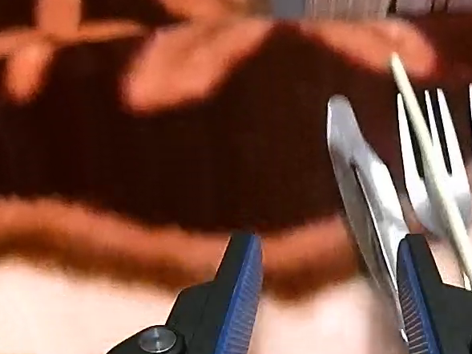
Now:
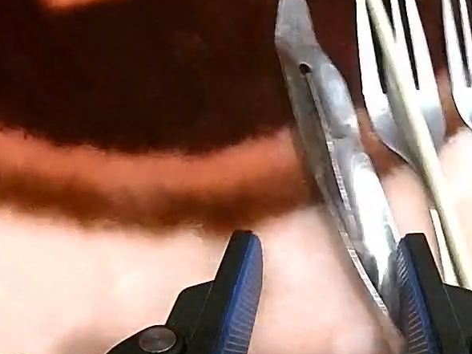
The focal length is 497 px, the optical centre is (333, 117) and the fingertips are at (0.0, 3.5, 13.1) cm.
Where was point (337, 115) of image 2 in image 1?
[382, 201]
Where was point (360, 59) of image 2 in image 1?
[401, 152]
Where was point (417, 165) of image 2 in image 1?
[449, 240]
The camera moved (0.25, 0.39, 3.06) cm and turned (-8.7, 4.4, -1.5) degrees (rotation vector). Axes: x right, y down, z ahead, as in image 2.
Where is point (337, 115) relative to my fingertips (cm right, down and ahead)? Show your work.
Same point in image 1: (382, 201)
Lens distortion: too large to triangulate
Estimated depth ~ 14.4 cm
Right of the camera = (x - centre x) * depth / focal length = (337 - 333) * 14.4 / 497 = 0.1 cm
Down from the camera = (y - centre y) * depth / focal length = (115 - 117) * 14.4 / 497 = -0.1 cm
From the fingertips = (right, down, depth) - fingertips = (0.1, -0.1, 14.4) - (0.0, 3.5, 13.1) = (0.1, -3.6, 1.3) cm
Would closing now pinch that exact spot? no
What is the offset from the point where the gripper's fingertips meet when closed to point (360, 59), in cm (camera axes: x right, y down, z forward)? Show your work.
Same point in image 1: (401, 152)
Lens distortion: small
With the camera's turn undone = (401, 152) rotated by (8.7, -4.4, 1.5) degrees = (362, 78)
Parallax in y = 78 - 59 = 19 px
Pixels from centre = 78 - 117 = -39 px
Depth = (focal length * move down - pixels from centre * move ahead) / parallax = (497 * 0.39 - (-39) * 3.06) / 19 = (193.83 - (-119.34)) / 19 = 313.17 / 19 = 16.5 cm
Right of the camera = (x - centre x) * depth / focal length = (360 - 333) * 16.5 / 497 = 0.9 cm
Down from the camera = (y - centre y) * depth / focal length = (59 - 117) * 16.5 / 497 = -1.9 cm
From the fingertips = (right, down, depth) - fingertips = (0.9, -1.9, 16.5) - (0.0, 3.5, 13.1) = (0.9, -5.4, 3.4) cm
Would closing now pinch that exact spot? no
